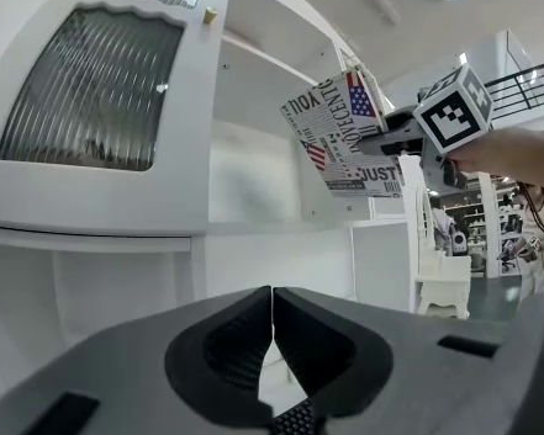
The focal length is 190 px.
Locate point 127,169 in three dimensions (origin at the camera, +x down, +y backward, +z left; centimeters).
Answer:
(-4.4, -14.9, 14.0)

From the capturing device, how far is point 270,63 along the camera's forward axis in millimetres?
284

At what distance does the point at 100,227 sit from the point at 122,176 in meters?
0.051

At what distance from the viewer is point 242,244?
492 mm

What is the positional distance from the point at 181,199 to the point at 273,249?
0.398 m

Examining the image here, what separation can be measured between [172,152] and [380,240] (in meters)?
0.743

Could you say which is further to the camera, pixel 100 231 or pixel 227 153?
pixel 227 153

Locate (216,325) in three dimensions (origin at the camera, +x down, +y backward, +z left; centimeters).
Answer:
(4.4, -6.8, 2.2)

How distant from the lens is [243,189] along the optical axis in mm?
498

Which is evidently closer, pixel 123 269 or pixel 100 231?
pixel 100 231

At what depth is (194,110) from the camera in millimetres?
186

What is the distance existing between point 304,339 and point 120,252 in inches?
6.90

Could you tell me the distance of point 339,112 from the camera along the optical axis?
0.265m

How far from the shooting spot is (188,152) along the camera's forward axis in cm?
18.1

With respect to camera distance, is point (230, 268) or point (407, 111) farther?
point (230, 268)

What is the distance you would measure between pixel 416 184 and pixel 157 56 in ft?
7.162

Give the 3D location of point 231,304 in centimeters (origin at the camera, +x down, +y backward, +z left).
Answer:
(4.3, -8.6, 1.9)

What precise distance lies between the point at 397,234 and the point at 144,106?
778 mm

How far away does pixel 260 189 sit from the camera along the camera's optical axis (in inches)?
20.88

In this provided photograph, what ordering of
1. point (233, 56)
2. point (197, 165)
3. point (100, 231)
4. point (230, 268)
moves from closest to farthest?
point (100, 231)
point (197, 165)
point (233, 56)
point (230, 268)

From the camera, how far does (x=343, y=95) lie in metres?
0.238

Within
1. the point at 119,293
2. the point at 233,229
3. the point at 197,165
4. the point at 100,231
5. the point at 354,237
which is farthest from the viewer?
the point at 354,237

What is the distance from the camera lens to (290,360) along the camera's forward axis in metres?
0.097
